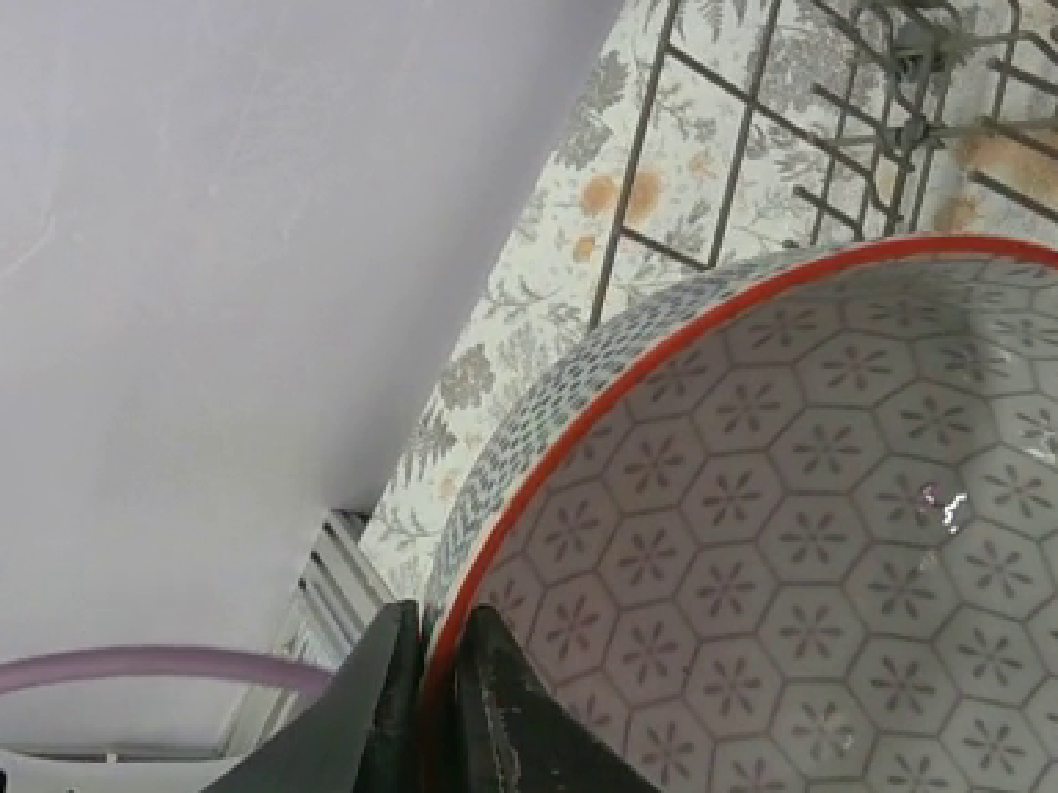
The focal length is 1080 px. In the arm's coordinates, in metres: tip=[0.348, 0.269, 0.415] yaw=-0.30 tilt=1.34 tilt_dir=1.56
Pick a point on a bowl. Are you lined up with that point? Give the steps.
Bowl: pixel (844, 532)
Spot straight below the gripper: (642, 616)
Gap right in the image: about 0.020 m
Gap up in the image: about 0.014 m
Image right, in the arm's axes = (cos(yaw), sin(yaw)) = (cos(-0.30), sin(-0.30)) = (0.955, -0.296)
Image up, in the arm's axes = (-sin(yaw), cos(yaw)) = (0.296, 0.955)
Move = gap right * image right + gap up * image up = 0.020 * (0.955, -0.296) + 0.014 * (0.296, 0.955) = (0.023, 0.007) m
Goal = tip + move = (0.348, 0.269) + (0.023, 0.007) = (0.371, 0.276) m
Distance to move = sqrt(0.023^2 + 0.007^2) = 0.024 m
Lined up (within 0.02 m)? 0.024 >= 0.02, so no
